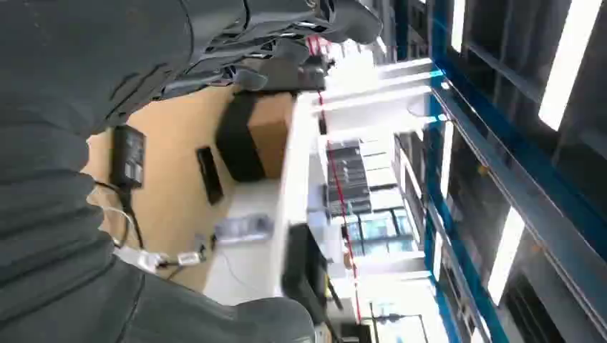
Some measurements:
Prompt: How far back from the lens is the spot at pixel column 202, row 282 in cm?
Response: ~69.2 cm.

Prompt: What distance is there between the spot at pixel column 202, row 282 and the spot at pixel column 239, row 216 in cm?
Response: ~22.8 cm.

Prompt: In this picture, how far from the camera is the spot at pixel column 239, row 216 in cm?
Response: ~87.8 cm.

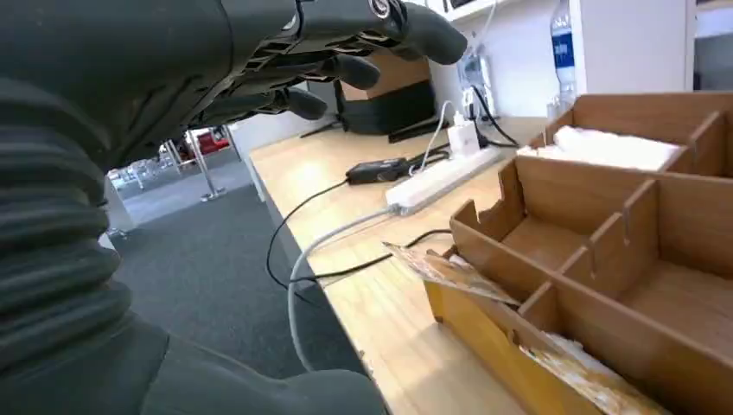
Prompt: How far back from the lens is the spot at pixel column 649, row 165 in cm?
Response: ~21.1 cm.

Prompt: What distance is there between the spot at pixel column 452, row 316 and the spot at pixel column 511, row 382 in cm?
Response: ~6.1 cm.

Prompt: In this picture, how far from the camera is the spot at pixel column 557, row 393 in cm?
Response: ~17.4 cm.

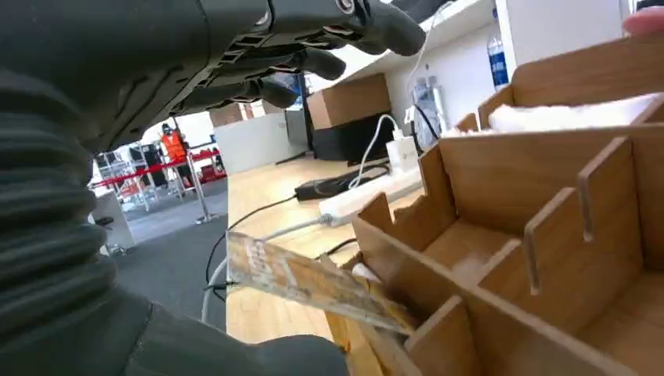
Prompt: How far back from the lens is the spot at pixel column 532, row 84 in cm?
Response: ~18.8 cm.

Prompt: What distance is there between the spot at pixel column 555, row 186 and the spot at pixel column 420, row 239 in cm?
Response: ~8.2 cm.

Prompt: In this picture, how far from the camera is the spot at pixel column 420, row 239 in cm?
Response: ~20.3 cm.

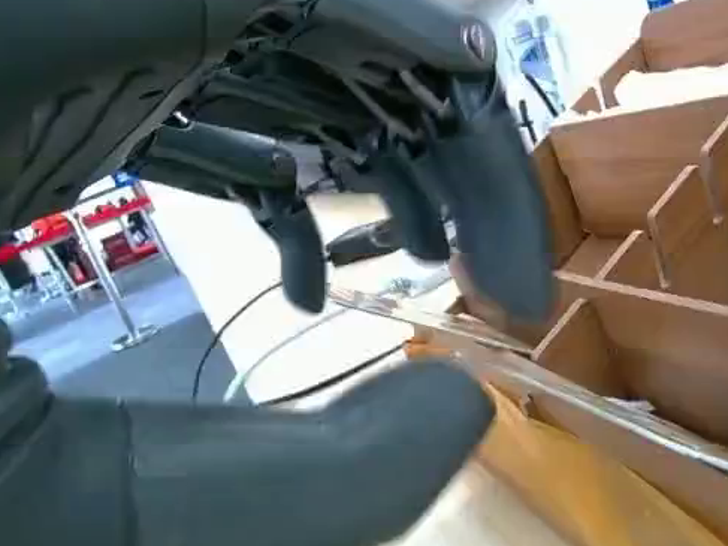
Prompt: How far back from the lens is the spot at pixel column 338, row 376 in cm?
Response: ~40.1 cm.

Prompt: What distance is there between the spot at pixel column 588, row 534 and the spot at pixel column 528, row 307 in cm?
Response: ~8.2 cm.

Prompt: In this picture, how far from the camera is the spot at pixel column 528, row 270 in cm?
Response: ~14.0 cm.

